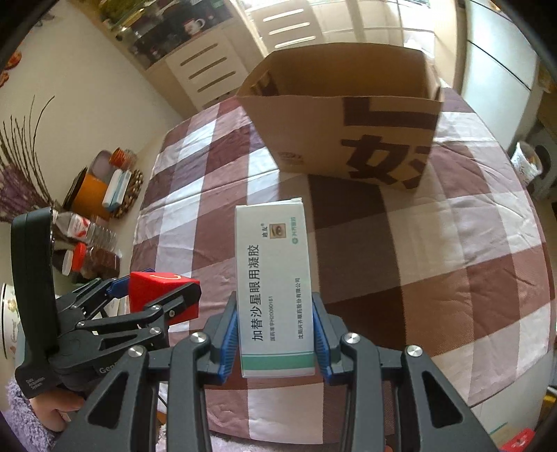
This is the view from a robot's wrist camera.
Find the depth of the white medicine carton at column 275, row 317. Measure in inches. 3.8 inches.
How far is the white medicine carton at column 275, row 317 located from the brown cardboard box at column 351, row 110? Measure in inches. 7.4 inches.
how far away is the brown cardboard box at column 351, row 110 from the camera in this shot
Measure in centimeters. 16.6 centimeters.
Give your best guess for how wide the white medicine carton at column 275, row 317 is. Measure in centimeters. 3.6 centimeters.
